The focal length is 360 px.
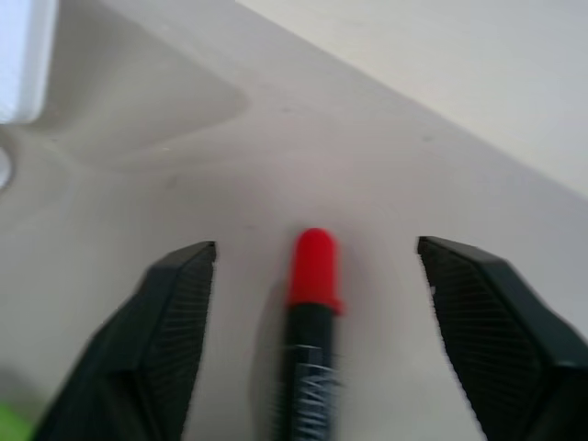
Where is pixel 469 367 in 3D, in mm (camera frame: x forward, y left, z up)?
(75, -38, -30)

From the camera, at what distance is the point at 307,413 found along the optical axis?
9.6 centimetres

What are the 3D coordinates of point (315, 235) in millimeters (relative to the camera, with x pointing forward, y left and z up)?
(117, -8, -5)

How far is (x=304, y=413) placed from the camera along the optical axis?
0.096 metres

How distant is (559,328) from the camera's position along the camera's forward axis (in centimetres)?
6.0

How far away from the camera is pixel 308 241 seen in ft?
0.381

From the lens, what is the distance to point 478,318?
2.87 inches

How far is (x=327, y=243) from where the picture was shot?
11.6cm

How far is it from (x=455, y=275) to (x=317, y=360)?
4.6 cm

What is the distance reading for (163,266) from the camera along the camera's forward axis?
2.99 inches

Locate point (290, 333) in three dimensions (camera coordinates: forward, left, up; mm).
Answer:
(108, 0, -34)

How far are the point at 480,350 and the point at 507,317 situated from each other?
11 mm

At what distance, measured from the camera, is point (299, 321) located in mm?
109

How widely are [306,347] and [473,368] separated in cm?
4.6

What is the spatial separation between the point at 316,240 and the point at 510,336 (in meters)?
0.062

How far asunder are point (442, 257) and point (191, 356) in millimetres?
61

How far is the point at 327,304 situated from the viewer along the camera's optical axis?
0.111 metres
